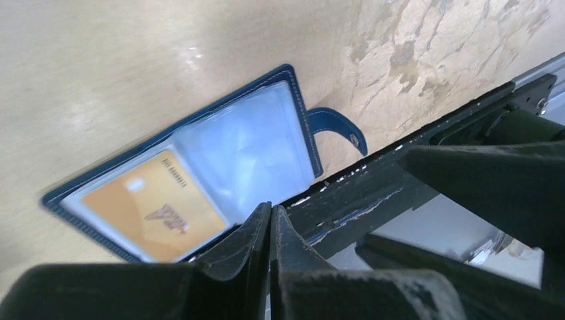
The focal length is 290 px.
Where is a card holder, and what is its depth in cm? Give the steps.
Position in the image: (171, 193)
Edges: (93, 238), (331, 109)
Size in the image = sqrt((331 - 93)^2 + (238 - 109)^2) = 271 px
Actual size ≈ 17.7 cm
Distance = focal length * actual size / size in the image = 290 * 17.7 / 271 = 18.9 cm
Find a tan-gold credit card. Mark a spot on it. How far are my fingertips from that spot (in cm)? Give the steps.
Where the fingertips would meet: pixel (271, 209), depth ≈ 14.8 cm
Tan-gold credit card: pixel (152, 203), depth ≈ 17.7 cm
Ahead = object depth - fingertip depth = 17.7 - 14.8 = 2.9 cm
Right of the fingertips ≈ -7.6 cm
Down from the fingertips ≈ 0.1 cm
Total distance = sqrt(ahead^2 + right^2 + down^2) = sqrt(2.9^2 + (-7.6)^2 + 0.1^2) = 8.1 cm
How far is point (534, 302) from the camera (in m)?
0.07
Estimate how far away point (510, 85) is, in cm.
32.4
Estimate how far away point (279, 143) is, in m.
0.19
